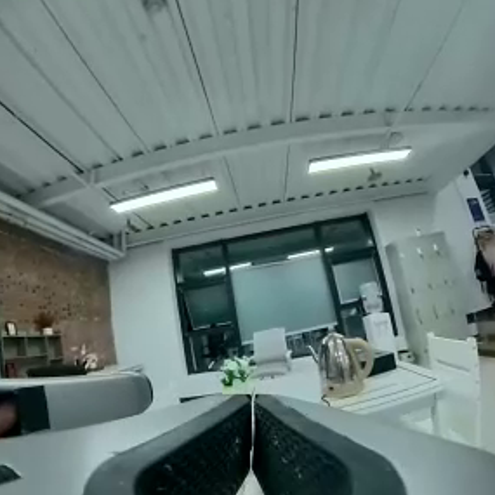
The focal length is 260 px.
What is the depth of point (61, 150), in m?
2.06
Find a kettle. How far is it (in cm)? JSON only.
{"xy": [344, 374], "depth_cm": 81.2}
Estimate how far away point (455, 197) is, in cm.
411.7
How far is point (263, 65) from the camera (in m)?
1.70
